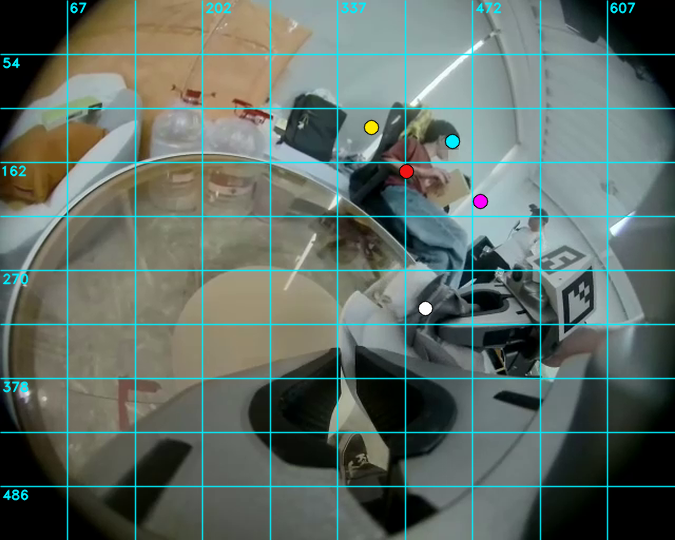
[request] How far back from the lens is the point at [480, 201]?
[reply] 191.5 cm.
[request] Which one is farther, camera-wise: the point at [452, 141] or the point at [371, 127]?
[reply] The point at [371, 127].
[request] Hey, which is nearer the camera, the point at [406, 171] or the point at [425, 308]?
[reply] The point at [425, 308].
